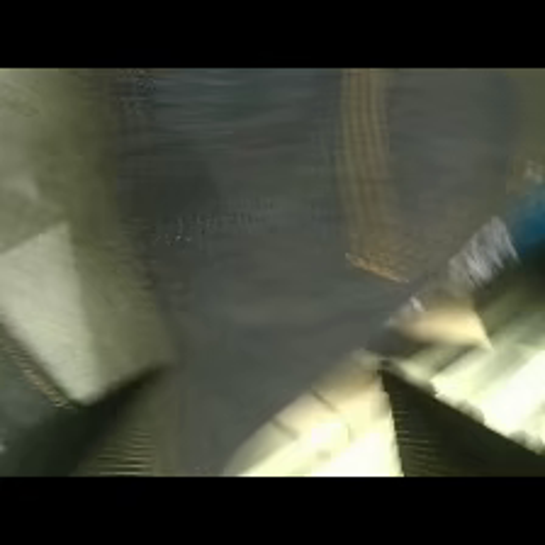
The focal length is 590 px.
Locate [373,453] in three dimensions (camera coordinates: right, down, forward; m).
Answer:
(0.077, 0.111, 0.378)

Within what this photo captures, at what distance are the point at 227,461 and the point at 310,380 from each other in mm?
65

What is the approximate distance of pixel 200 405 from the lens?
0.922 feet

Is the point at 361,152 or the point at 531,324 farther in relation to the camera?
the point at 531,324

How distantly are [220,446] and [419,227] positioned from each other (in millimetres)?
180

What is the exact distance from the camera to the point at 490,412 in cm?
46.9

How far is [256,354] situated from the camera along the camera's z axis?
0.976ft

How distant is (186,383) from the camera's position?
273mm

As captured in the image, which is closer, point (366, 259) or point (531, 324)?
point (366, 259)

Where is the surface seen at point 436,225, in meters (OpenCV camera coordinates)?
(0.117, -0.036, 0.373)

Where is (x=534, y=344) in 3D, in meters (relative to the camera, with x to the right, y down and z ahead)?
(0.239, 0.053, 0.499)

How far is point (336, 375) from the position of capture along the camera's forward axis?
34.2 cm

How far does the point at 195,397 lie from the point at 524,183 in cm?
30.6

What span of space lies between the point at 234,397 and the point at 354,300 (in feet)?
0.31

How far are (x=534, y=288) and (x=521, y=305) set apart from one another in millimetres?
21

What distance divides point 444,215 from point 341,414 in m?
0.14

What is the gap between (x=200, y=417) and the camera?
0.926 ft

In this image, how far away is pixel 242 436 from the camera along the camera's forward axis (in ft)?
0.99

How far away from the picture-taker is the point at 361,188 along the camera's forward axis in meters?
0.32

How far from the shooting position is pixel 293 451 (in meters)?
0.33

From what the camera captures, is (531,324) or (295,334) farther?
(531,324)
